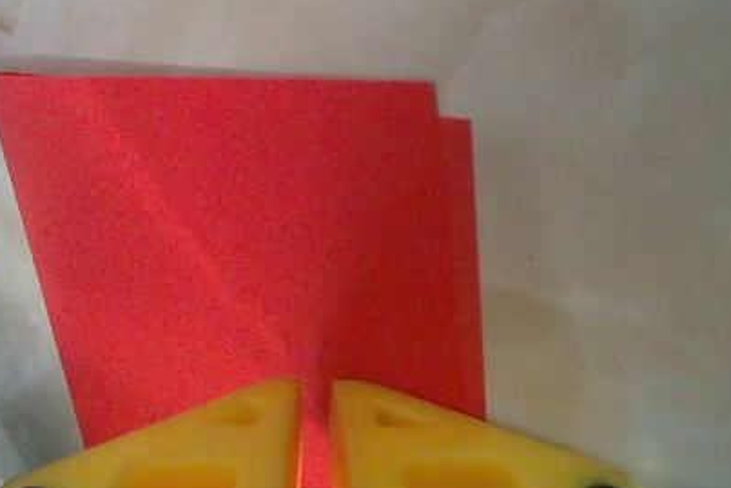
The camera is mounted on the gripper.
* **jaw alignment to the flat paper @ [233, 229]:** 13 mm to the left / 20 mm up.
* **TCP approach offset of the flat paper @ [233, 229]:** 14 mm.
